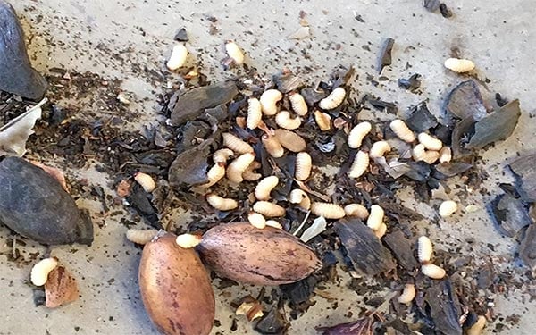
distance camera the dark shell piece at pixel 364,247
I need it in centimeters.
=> 43.2 cm
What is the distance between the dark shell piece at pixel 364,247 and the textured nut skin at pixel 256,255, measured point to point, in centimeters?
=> 3.7 cm
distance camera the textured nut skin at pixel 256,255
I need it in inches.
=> 16.4 in
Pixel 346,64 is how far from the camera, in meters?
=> 0.461 m
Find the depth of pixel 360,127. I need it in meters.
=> 0.445 m
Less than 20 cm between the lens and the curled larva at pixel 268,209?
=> no
